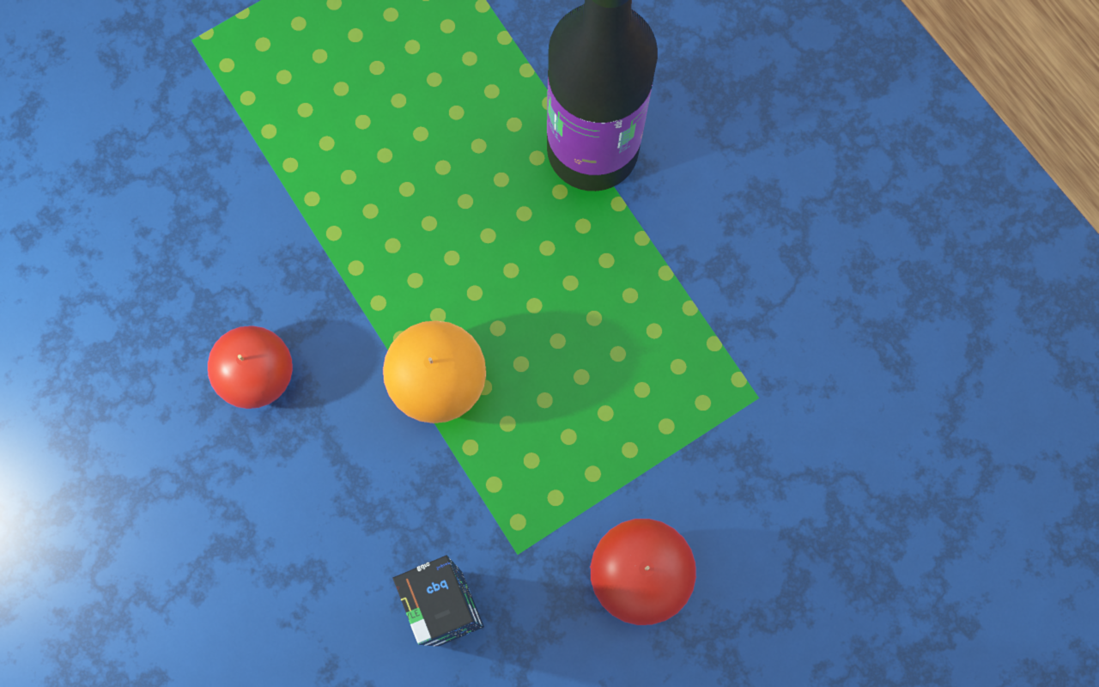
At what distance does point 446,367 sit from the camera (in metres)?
1.034

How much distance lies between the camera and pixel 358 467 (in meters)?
1.089

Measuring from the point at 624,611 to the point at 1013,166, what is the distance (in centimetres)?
49.0

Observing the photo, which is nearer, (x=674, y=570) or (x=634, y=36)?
(x=634, y=36)

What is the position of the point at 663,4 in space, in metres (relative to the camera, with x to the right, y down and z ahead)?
(0.096, -0.285, 1.176)

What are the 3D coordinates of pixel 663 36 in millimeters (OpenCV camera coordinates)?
(95, -257, 1170)

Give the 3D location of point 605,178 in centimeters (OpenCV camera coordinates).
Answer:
(4.5, -13.2, 111.1)

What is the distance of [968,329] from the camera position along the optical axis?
3.664 feet

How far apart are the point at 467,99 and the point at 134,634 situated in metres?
0.499

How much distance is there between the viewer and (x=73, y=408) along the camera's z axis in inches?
43.22

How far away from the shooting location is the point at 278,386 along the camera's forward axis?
1061 millimetres

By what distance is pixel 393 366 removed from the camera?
1044 mm

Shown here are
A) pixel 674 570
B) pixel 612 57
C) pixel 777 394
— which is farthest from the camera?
pixel 777 394

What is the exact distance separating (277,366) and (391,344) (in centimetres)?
8.7

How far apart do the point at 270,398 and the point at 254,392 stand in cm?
1.6

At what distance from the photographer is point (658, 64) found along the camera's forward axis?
1.164 m

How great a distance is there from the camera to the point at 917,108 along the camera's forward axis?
115.7 centimetres

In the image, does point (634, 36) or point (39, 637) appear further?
point (39, 637)

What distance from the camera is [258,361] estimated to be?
41.27 inches

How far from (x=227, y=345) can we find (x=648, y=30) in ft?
1.281

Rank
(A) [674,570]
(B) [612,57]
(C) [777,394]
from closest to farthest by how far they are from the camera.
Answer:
(B) [612,57], (A) [674,570], (C) [777,394]

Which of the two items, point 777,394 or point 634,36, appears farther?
point 777,394

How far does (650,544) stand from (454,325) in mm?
225
